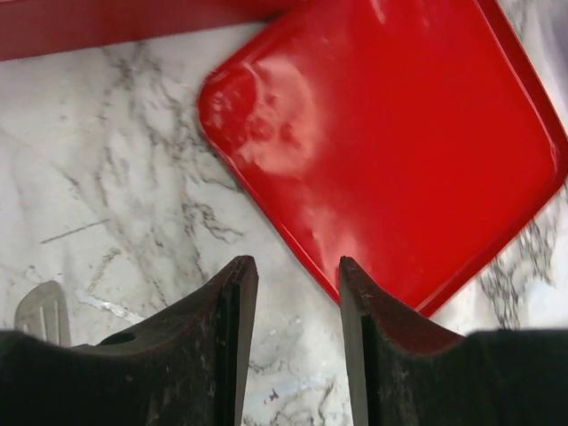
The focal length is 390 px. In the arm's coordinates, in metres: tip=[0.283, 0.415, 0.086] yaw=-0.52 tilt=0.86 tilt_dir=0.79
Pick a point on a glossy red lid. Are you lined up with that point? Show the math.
Glossy red lid: at (382, 128)
Going straight down, the gripper lands at: (265, 243)
Gap right in the picture ≈ 0.068 m
Gap up in the picture ≈ 0.065 m
Picture right, in the arm's axes = (cos(yaw), sin(yaw)) = (cos(-0.52), sin(-0.52)) = (0.868, -0.497)
Picture up, in the arm's axes = (-sin(yaw), cos(yaw)) = (0.497, 0.868)
Move = gap right × picture right + gap up × picture up = 0.068 × (0.868, -0.497) + 0.065 × (0.497, 0.868) = (0.091, 0.023) m
Goal = tip + move = (0.283, 0.415) + (0.091, 0.023) = (0.374, 0.438) m
Length of the move = √(0.091² + 0.023²) = 0.094 m
Lined up (within 0.02 m)? 0.094 ≥ 0.02, so no
